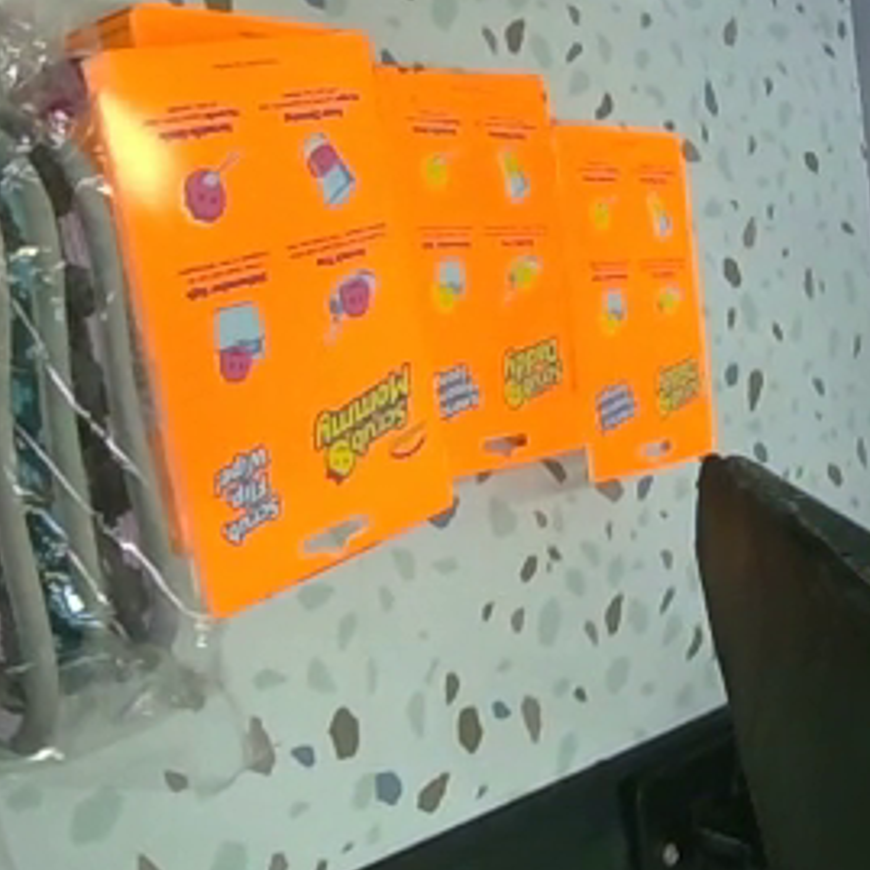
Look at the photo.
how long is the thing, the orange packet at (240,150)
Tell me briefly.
Roughly 14.9cm at its longest.
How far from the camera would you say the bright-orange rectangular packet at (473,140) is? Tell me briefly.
Looks like 48.9cm.
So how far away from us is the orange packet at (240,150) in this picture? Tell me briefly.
Estimated at 34.8cm.
